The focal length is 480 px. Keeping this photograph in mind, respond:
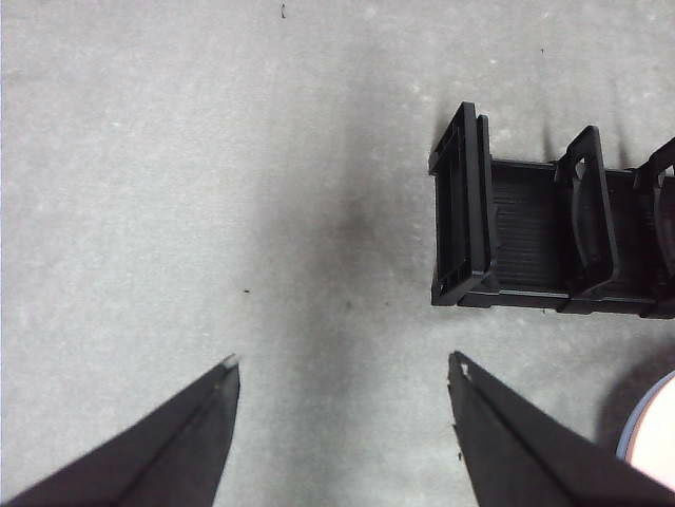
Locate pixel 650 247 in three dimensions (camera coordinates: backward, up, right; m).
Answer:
(-0.363, 0.005, 0.230)

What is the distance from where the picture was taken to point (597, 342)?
359 millimetres

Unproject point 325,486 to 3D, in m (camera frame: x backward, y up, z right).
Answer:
(-0.307, -0.148, -0.013)

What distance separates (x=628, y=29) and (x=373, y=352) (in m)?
0.403

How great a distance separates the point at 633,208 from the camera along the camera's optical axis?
375mm

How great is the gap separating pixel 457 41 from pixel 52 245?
37.2 centimetres

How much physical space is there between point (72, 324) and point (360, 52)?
1.026 ft

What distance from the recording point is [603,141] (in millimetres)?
417

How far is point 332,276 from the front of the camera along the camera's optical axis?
0.352 metres

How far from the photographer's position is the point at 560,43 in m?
0.449

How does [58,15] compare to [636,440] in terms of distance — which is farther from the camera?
[58,15]

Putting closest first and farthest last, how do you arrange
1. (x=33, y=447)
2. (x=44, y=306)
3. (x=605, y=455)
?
1. (x=605, y=455)
2. (x=33, y=447)
3. (x=44, y=306)

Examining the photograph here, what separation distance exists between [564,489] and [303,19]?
0.435 meters

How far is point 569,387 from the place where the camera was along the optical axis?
0.345 metres

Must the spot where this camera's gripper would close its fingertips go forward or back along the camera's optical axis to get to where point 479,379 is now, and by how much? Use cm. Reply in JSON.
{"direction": "back", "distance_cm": 1.9}

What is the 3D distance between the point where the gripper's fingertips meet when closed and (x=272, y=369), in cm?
21.5

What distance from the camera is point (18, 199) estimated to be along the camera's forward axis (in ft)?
1.131

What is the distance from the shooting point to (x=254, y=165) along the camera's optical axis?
1.227 feet

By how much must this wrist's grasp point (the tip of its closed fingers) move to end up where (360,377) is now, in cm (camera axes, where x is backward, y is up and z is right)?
(-20.8, -5.6, 0.9)

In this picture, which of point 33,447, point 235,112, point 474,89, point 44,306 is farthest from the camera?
point 474,89

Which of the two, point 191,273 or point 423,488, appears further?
point 191,273

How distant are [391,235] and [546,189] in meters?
0.132

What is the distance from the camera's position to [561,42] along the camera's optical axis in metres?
0.449

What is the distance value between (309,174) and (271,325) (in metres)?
0.122

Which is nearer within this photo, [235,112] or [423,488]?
[423,488]

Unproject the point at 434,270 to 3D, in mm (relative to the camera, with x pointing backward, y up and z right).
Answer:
(-362, -13, 67)

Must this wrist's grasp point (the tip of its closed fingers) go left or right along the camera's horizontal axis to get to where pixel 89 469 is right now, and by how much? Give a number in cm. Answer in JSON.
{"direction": "left", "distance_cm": 4.1}
